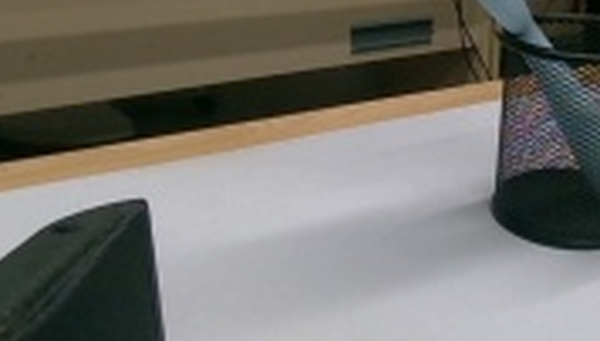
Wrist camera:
Prompt: Which one is closer up, pixel (15, 332) or pixel (328, 271)?
Response: pixel (15, 332)

Prompt: Work out which of pixel (112, 119) and pixel (48, 194) is closer to the camera.
Response: pixel (48, 194)

Prompt: Say which is nearer to the lens: pixel (348, 227) or pixel (402, 18).
Response: pixel (348, 227)

